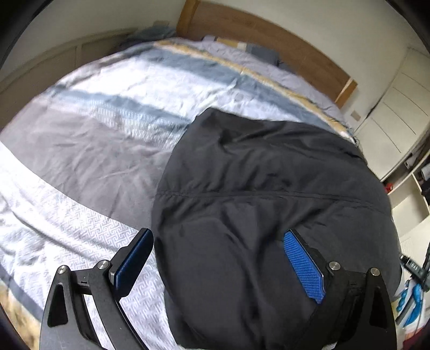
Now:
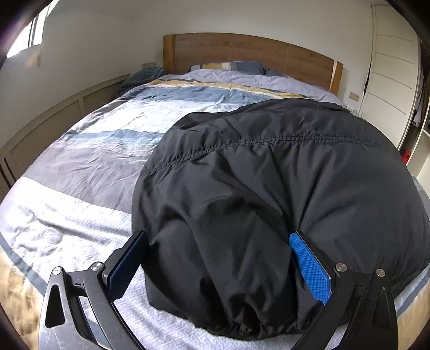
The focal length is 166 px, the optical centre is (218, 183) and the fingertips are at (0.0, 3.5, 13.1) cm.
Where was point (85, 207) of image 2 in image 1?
[70, 207]
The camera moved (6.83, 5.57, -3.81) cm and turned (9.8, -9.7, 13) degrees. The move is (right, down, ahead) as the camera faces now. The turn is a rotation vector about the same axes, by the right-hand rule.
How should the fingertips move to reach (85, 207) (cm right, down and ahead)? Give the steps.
In image 1: (70, 207)
Lens distortion: too large to triangulate
Depth ≈ 20.0 cm
Right of the camera ≈ -21.2 cm
Down from the camera ≈ 3.9 cm
Offset = (right, down, depth) − fingertips = (-21.2, 3.9, 20.0) − (0.0, 3.5, 13.1) = (-21.2, 0.4, 6.9) cm
Would closing now pinch that exact spot? no
